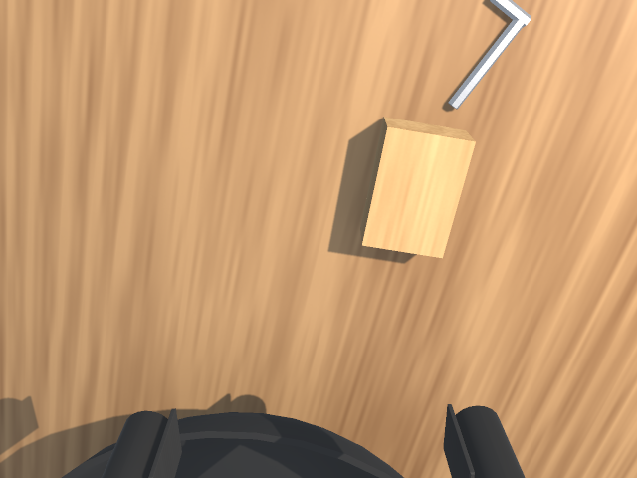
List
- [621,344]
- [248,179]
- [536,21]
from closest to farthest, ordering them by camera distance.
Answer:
[536,21] < [248,179] < [621,344]

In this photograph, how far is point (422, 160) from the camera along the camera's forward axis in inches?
7.43

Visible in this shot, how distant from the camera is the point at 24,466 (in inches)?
10.74

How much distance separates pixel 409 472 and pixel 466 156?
159 millimetres

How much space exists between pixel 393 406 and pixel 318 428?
5.0 cm

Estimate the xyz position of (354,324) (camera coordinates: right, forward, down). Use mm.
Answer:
(15, 234, 35)

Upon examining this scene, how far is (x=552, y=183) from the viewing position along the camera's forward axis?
207 millimetres

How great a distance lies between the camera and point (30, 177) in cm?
21.1

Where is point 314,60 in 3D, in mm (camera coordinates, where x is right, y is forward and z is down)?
(-2, 191, -60)

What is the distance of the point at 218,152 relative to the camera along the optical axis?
20.5cm

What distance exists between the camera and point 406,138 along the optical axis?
0.186 meters

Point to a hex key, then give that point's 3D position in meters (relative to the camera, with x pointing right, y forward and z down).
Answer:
(495, 50), at (0.058, 0.185, -0.061)

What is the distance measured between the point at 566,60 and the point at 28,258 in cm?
21.2

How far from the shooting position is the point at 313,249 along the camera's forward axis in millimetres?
220

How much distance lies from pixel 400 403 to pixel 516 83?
0.466 ft

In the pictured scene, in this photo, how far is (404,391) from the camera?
248mm

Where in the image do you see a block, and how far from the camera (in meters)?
(415,186), 0.193 meters

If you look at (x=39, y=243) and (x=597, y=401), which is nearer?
(x=39, y=243)

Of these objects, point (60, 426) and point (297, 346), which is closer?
point (297, 346)
